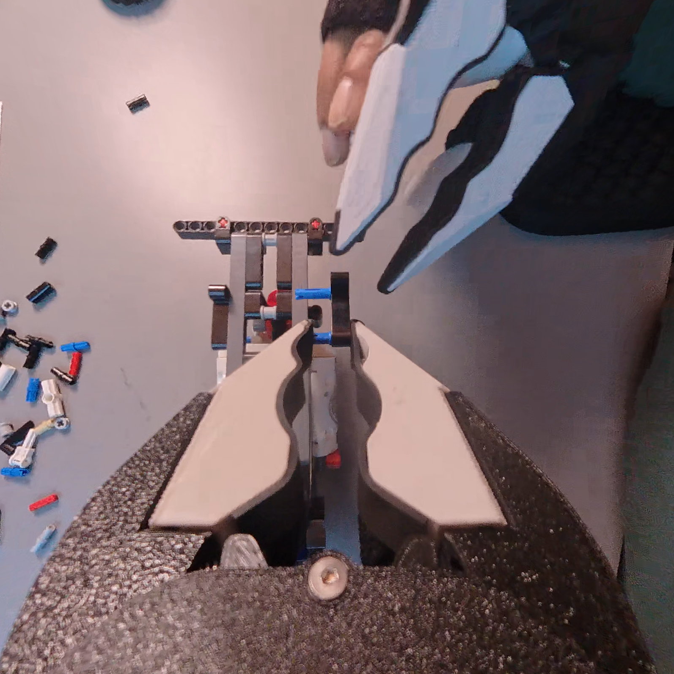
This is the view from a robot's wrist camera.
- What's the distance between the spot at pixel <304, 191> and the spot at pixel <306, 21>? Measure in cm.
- Around 15.3 centimeters, point to point.
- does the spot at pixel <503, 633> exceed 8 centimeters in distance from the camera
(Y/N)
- N
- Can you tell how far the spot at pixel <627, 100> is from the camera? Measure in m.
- Estimated at 0.274 meters.
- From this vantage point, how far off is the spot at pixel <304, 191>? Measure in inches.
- About 10.6 inches from the camera.
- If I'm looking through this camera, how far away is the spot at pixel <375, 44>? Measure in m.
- Estimated at 0.132 meters.
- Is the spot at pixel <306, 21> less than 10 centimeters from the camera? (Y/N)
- N
